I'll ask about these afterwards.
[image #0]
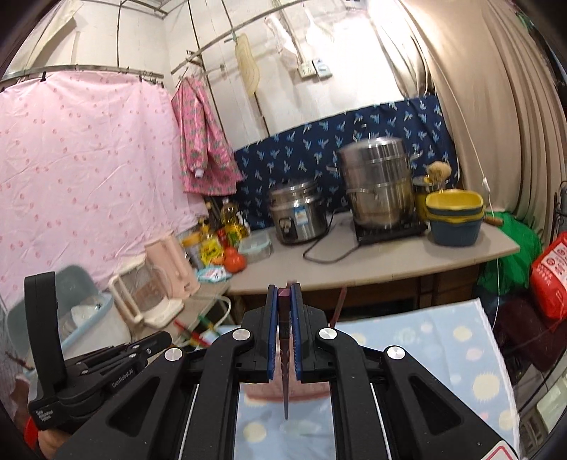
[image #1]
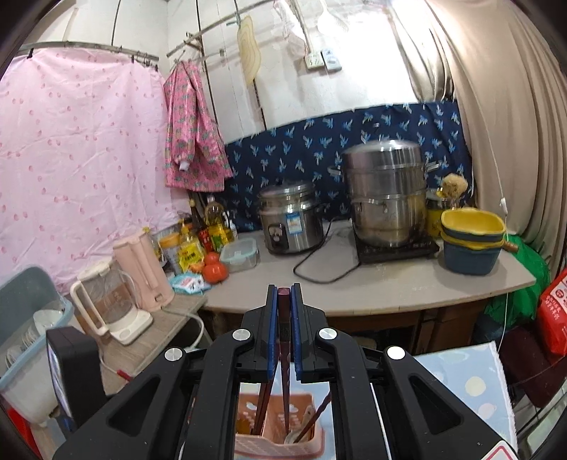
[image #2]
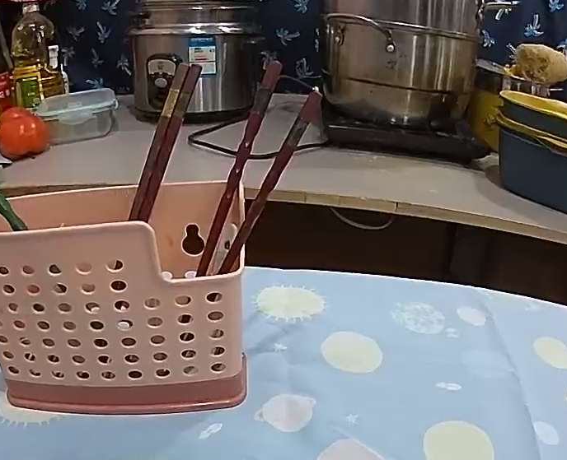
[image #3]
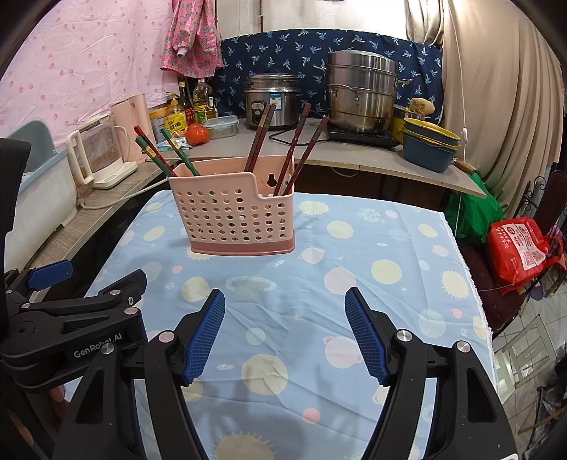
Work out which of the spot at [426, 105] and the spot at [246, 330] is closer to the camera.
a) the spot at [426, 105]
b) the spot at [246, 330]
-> b
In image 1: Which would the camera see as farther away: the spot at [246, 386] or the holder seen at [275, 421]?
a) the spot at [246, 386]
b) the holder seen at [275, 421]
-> a
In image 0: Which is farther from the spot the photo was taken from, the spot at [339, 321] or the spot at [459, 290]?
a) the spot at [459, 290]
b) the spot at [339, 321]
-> b
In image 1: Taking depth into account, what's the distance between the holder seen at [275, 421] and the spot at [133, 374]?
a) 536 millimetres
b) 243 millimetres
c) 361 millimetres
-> c
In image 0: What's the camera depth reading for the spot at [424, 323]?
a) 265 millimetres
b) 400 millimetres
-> b
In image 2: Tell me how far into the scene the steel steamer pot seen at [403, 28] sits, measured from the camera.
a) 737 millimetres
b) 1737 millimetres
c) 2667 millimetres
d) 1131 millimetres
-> a
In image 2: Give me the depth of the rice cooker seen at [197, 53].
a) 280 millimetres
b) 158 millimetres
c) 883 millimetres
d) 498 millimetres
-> c
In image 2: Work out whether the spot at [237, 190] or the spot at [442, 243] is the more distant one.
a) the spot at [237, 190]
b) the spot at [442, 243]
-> b
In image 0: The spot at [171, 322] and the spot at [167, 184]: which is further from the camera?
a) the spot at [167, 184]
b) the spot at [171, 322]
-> a
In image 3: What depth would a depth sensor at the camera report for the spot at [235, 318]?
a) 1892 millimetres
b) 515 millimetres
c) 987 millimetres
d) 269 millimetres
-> d
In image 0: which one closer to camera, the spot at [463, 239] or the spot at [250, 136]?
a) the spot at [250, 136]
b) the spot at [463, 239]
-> b
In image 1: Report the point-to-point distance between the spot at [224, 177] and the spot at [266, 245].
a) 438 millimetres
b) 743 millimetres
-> a
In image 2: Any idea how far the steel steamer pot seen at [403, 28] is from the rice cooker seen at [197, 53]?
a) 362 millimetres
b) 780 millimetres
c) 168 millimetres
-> a
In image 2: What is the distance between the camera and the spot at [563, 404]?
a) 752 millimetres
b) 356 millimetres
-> b
